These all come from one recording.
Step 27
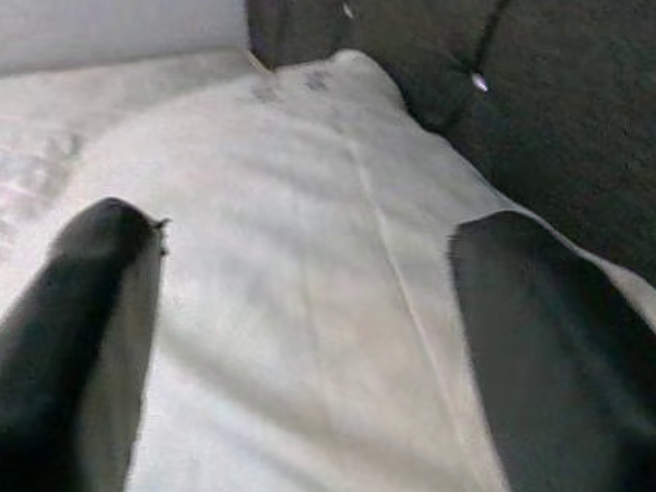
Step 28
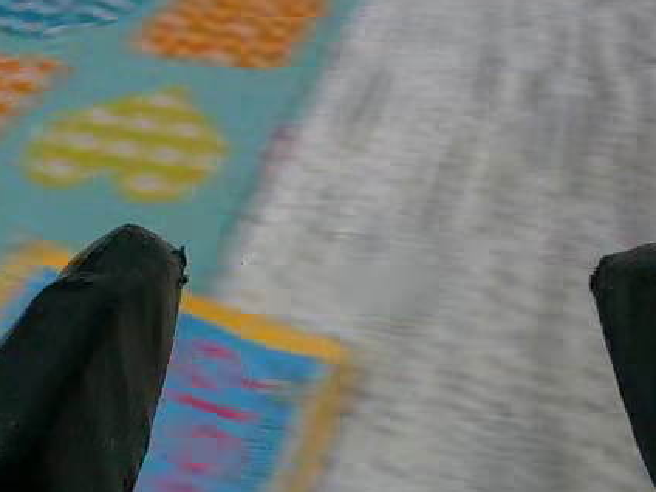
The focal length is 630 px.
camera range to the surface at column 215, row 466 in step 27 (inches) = 7
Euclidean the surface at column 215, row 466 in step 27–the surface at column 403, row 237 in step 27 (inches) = 5
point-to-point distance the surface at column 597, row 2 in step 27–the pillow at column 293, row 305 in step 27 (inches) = 8
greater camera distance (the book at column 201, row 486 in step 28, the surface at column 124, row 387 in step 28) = book at column 201, row 486 in step 28
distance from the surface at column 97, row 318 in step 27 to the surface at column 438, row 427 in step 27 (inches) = 6
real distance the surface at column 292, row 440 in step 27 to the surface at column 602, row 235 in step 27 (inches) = 9
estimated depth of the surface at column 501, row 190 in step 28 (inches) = 15
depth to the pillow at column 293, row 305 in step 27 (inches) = 9
